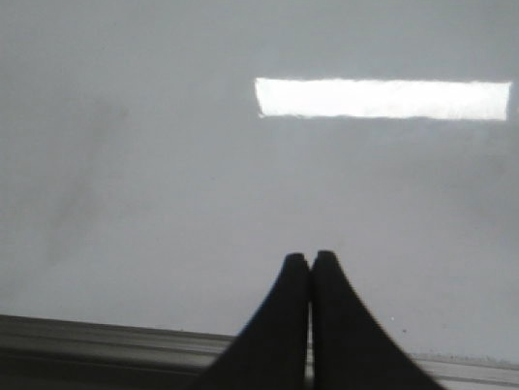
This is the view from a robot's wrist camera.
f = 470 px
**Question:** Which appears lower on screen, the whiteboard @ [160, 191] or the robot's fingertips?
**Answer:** The robot's fingertips.

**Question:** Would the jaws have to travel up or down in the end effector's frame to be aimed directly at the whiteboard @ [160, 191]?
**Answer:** Down.

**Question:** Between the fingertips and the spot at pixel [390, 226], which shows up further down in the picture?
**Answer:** The fingertips.

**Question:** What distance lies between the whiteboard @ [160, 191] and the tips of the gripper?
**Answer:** Approx. 212 mm.

